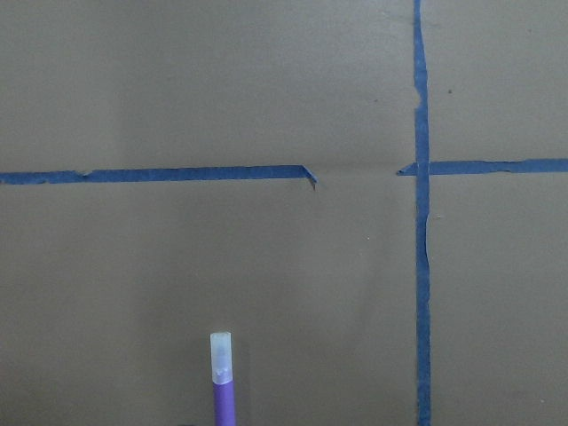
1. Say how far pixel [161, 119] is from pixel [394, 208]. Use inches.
About 7.6in apart.
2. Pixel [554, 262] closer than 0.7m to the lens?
Yes.
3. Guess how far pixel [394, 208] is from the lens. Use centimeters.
Roughly 31.3cm.
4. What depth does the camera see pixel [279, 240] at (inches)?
About 12.6in from the camera.
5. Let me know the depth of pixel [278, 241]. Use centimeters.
31.9cm.
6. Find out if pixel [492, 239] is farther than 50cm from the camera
No.
